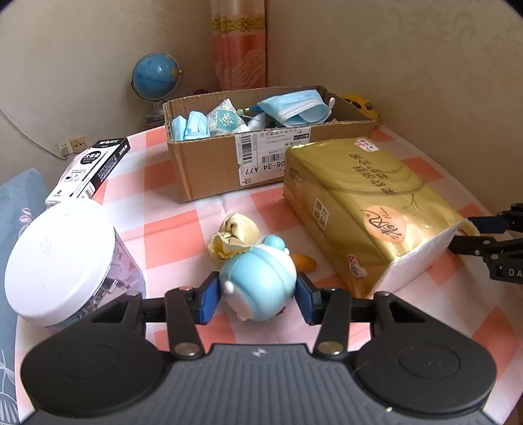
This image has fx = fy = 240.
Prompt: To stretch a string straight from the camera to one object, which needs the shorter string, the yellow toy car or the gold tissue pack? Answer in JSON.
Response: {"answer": "the gold tissue pack"}

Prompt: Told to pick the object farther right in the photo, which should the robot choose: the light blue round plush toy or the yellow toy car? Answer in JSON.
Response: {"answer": "the yellow toy car"}

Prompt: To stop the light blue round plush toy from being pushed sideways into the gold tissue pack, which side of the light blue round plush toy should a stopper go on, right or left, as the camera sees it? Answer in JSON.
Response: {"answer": "right"}

